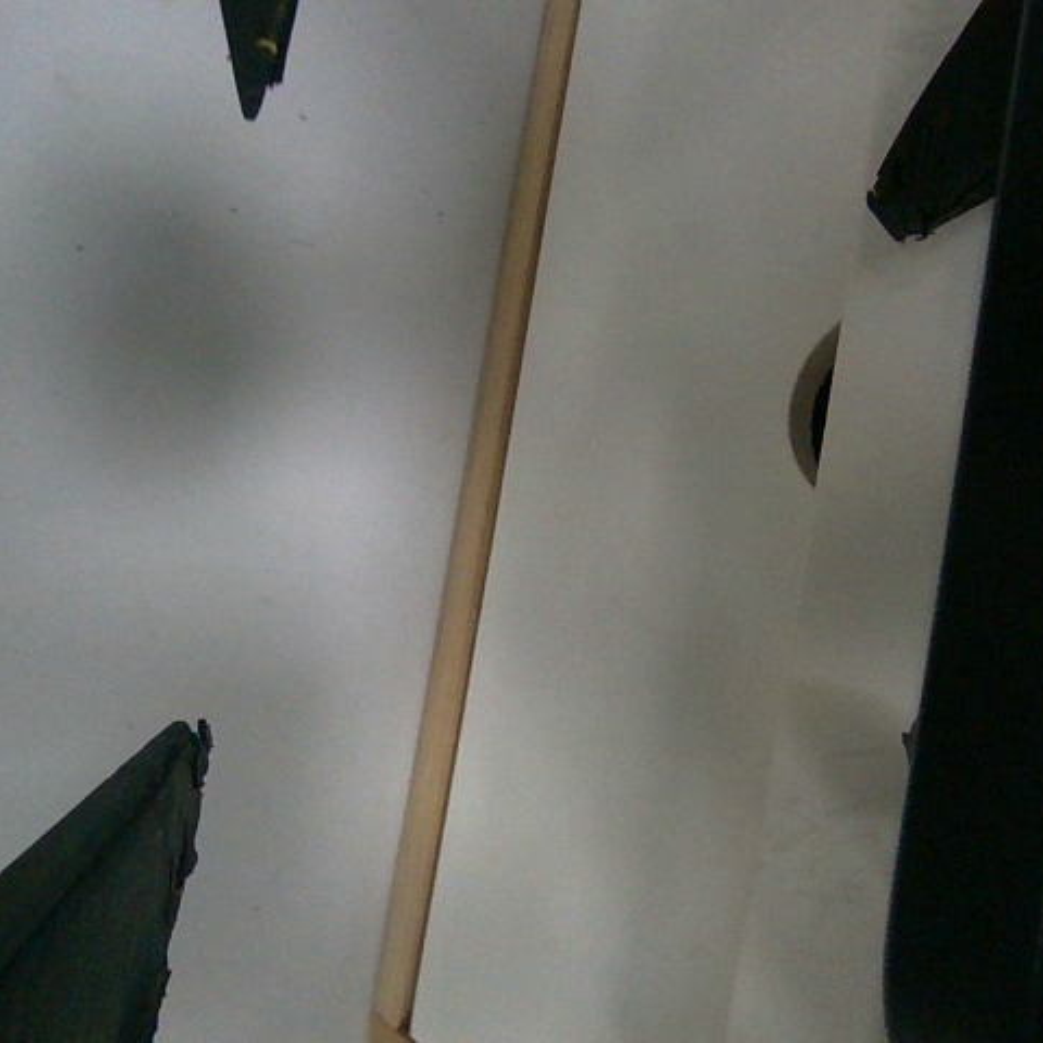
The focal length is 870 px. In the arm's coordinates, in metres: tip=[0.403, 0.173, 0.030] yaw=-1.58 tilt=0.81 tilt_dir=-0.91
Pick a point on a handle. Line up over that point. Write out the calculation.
Handle: at (1015, 566)
Spot straight below the gripper: (518, 725)
Offset right in the image ≈ 0.004 m
Offset up in the image ≈ 0.022 m
Image right, in the arm's axes = (cos(yaw), sin(yaw)) = (cos(-1.58), sin(-1.58)) = (-0.009, -1.000)
Image up, in the arm's axes = (-sin(yaw), cos(yaw)) = (1.000, -0.009)
Move = offset right × image right + offset up × image up = 0.004 × (-0.009, -1.000) + 0.022 × (1.000, -0.009) = (0.022, -0.004) m
New position = tip + move = (0.403, 0.173) + (0.022, -0.004) = (0.425, 0.169) m
Length of the move = √(0.022² + (-0.004)²) = 0.022 m
Lined up to begin with (within 0.02 m)? 0.022 ≥ 0.02, so no
